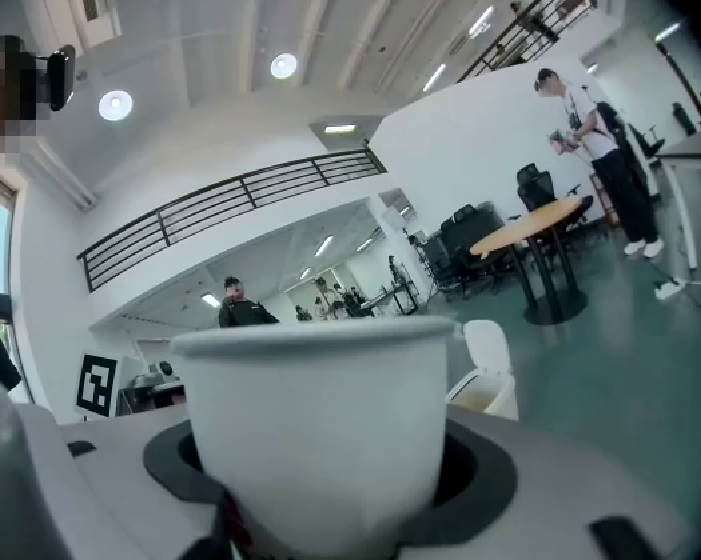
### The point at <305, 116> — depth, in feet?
Depth: 12.9 ft.

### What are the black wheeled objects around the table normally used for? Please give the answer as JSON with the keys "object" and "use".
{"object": "office chair", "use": "sitting on, usually at a desk or table"}

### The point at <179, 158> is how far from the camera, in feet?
I'd estimate 8.5 ft.

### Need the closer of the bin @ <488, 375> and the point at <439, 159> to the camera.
The bin @ <488, 375>.

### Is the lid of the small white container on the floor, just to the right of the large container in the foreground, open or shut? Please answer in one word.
Open

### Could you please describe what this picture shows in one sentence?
A wide-angle, tilted view of a bright, high-ceilinged indoor workspace shows a large pale cup-shaped container close to the camera, with people, office chairs, a table and a railed upper level behind it.

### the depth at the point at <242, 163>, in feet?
About 10.4 ft from the camera.

